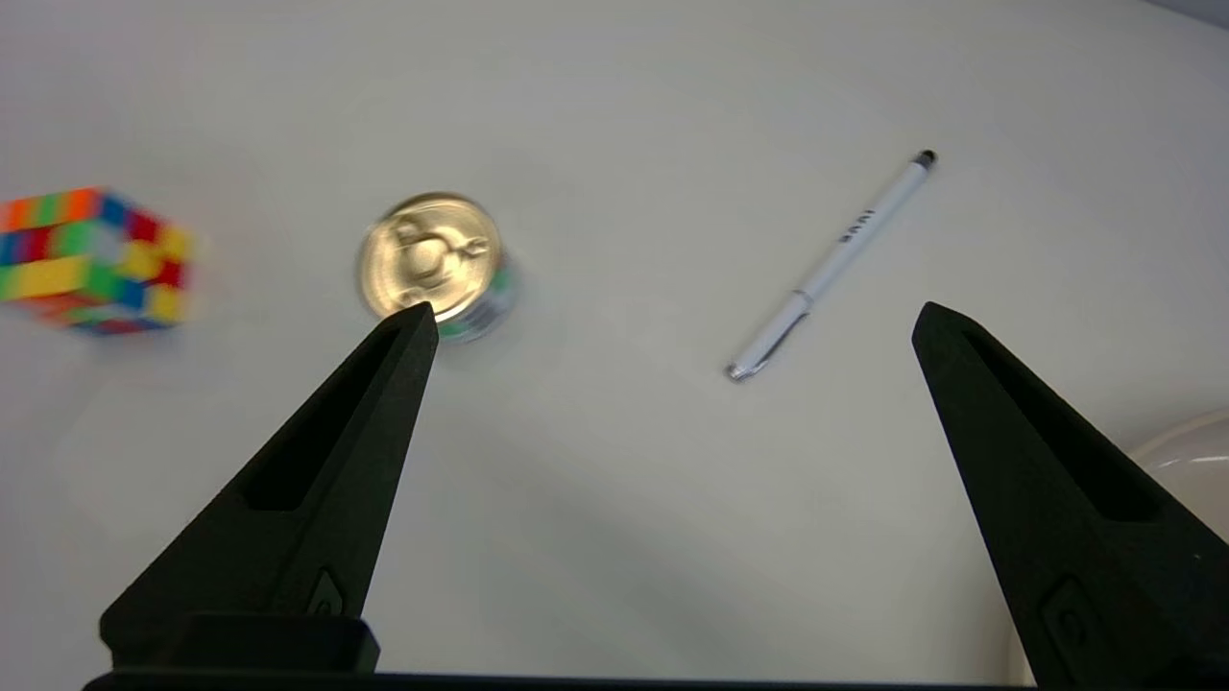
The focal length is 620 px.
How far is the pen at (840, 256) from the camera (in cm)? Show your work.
True size ≈ 16.1 cm
Edges: (733, 380), (932, 151)
Size in pixels = √((932 - 733)² + (380 - 151)²) = 303 px
Depth = focal length × true size / size in pixels = 620 × 16.1 / 303 = 32.9 cm
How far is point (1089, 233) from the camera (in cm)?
29.7
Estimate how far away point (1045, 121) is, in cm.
32.1
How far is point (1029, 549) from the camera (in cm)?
8.9
